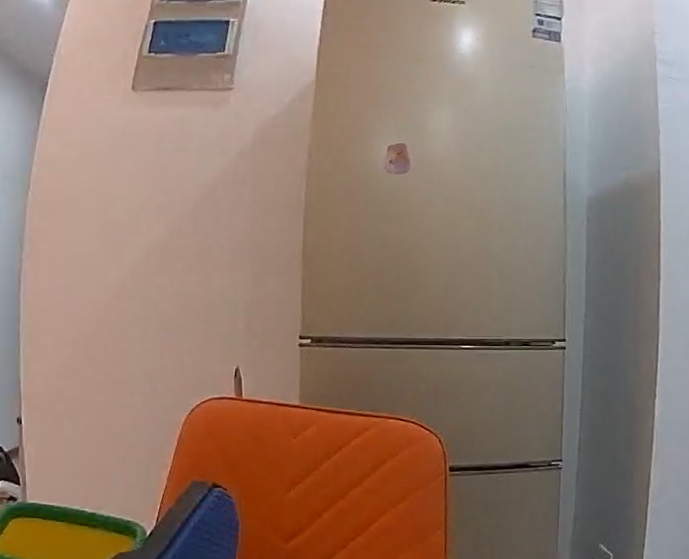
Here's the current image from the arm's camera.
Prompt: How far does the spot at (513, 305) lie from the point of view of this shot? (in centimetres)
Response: 114.2cm

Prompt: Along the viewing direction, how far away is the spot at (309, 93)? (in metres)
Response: 1.690m

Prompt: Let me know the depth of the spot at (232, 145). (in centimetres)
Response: 168.4cm

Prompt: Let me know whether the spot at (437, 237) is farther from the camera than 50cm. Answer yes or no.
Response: yes

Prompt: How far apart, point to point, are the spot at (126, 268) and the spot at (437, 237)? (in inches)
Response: 37.8in

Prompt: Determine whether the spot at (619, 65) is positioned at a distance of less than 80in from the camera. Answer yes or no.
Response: yes

